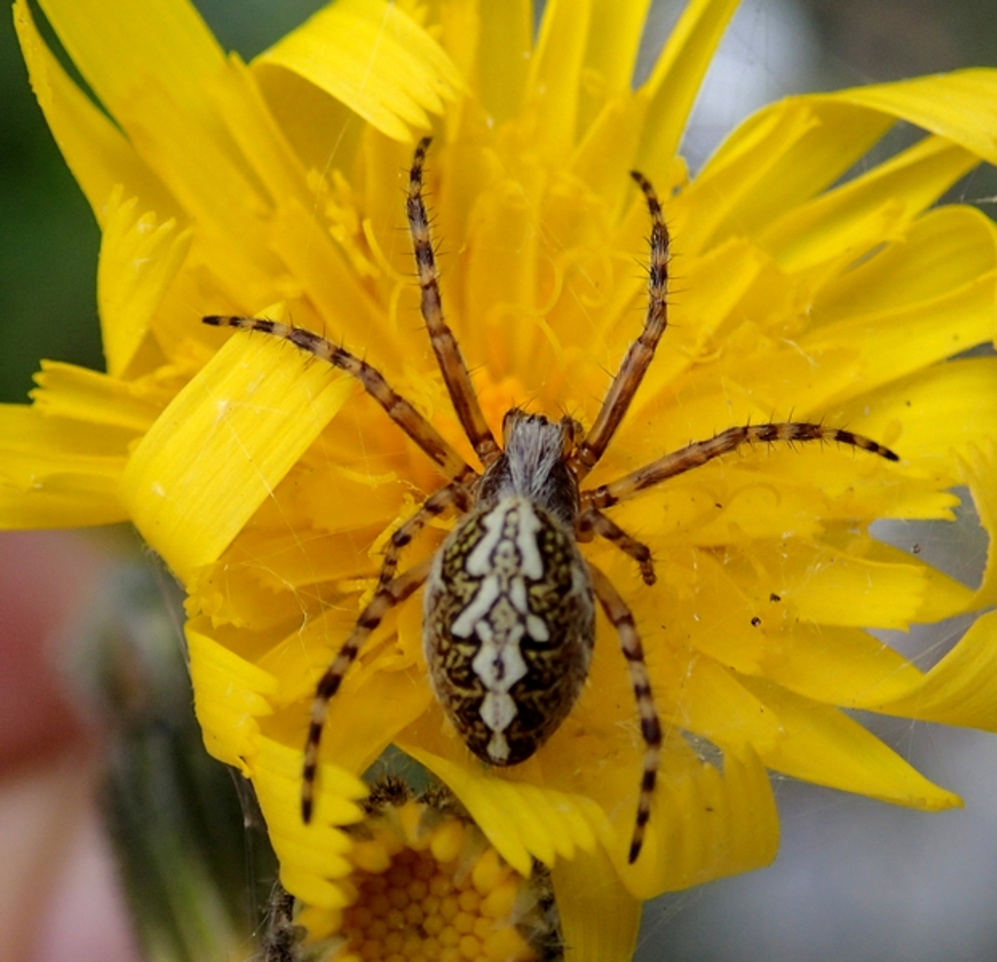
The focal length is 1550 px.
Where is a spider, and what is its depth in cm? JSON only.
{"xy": [518, 536], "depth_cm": 5.1}
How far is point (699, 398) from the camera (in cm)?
5.6
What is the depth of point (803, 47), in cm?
7.2
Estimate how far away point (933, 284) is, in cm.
5.8
